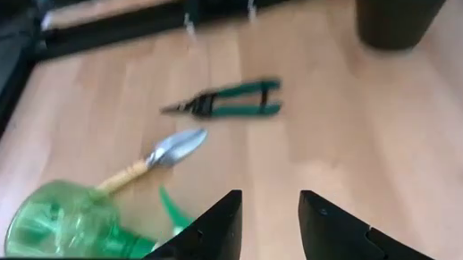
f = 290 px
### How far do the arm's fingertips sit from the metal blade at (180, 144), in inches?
The gap is 10.5 in.

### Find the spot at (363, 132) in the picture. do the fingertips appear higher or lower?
In the picture, the fingertips appear lower than the spot at (363, 132).

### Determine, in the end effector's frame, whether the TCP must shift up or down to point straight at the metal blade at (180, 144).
Move the gripper down.

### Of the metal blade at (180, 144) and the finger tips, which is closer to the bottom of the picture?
The finger tips are nearer the bottom of the picture than the metal blade at (180, 144).

